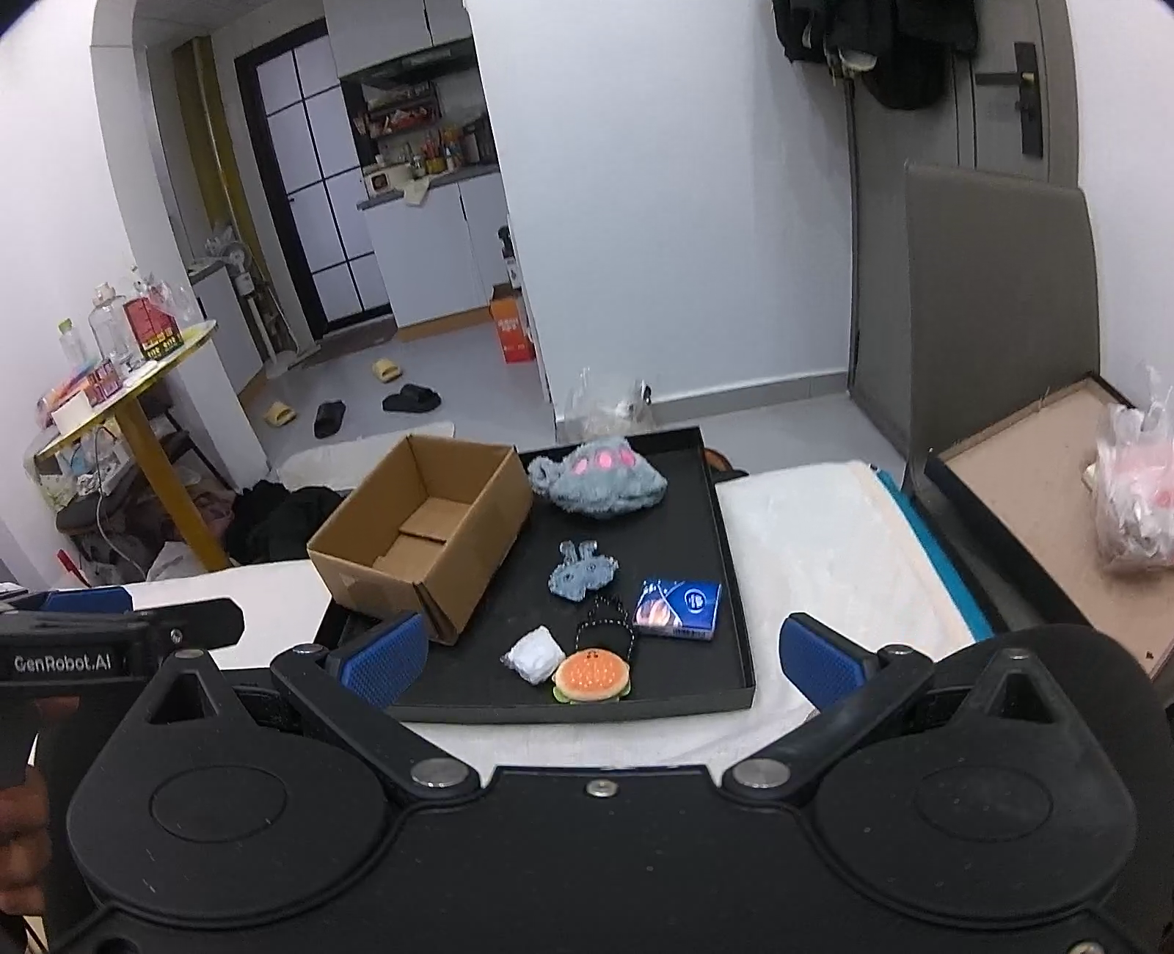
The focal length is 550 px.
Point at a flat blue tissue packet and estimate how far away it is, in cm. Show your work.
Position in the image: (679, 607)
Opposite edges: (637, 604), (717, 611)
Apparent size = sqrt((717 - 637)^2 + (611 - 604)^2) = 80 px
Actual size ≈ 7.2 cm
Distance = focal length * actual size / apparent size = 550 * 7.2 / 80 = 49.5 cm
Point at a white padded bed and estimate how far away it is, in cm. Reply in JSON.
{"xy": [808, 536], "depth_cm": 50.9}
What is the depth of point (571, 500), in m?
0.573
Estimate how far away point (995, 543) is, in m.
0.439
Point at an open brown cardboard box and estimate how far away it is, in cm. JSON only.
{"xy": [423, 533], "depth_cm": 61.4}
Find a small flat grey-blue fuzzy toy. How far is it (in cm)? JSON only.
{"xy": [582, 573], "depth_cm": 52.1}
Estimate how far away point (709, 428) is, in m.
1.559
